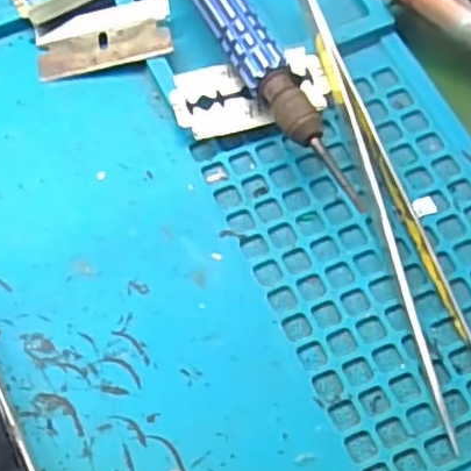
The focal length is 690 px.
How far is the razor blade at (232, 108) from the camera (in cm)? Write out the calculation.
Edge pixels: (172, 111), (325, 77)
Real size ≈ 4.3 cm
Size in the image = √((325 - 172)² + (111 - 77)²) = 157 px
Distance = focal length · real size / size in the image = 690 · 4.3 / 157 = 18.9 cm
